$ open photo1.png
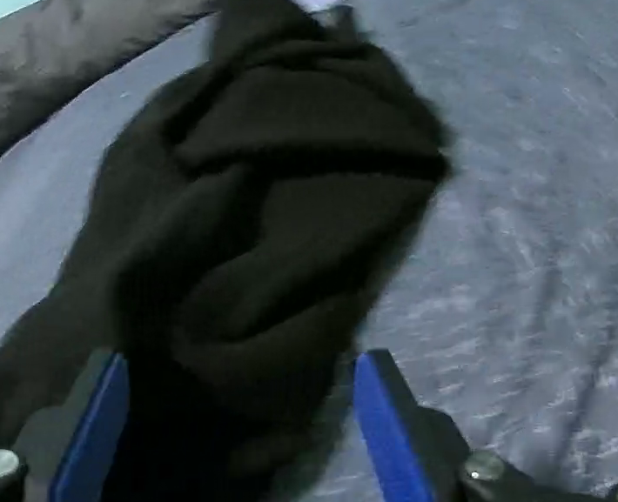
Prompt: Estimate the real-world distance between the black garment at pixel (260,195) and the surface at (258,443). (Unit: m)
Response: ~0.119 metres.

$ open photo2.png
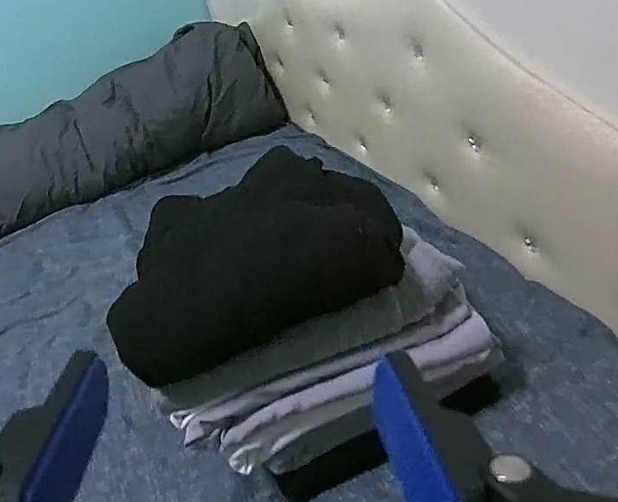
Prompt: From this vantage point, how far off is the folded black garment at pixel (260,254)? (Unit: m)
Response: ~0.364 metres.

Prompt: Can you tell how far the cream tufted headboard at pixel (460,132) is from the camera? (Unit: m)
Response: ~0.642 metres.

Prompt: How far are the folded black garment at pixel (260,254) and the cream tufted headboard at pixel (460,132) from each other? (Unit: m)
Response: ~0.386 metres.

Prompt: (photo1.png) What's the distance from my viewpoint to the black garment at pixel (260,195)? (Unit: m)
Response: ~0.264 metres.

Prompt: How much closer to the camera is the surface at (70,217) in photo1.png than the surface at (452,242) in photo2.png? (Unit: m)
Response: 0.165 metres.

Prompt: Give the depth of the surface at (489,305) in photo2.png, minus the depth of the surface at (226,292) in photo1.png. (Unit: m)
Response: 0.357 metres.

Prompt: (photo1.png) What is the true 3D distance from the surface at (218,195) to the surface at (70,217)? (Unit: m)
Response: ~0.358 metres.

